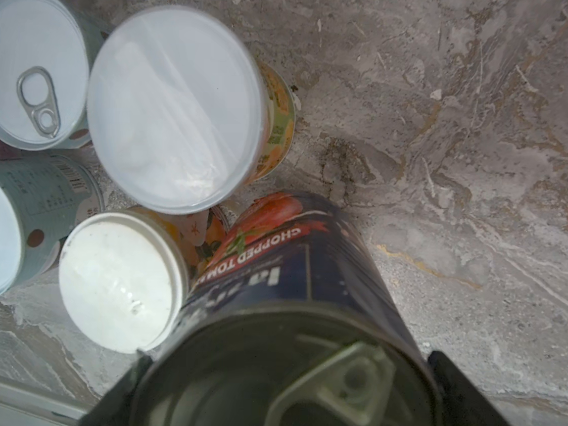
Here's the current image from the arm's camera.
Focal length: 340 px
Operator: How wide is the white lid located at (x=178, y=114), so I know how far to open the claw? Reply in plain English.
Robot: Just about 7.5 centimeters.
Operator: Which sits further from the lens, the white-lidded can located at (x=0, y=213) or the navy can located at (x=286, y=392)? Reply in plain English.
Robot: That's the white-lidded can.
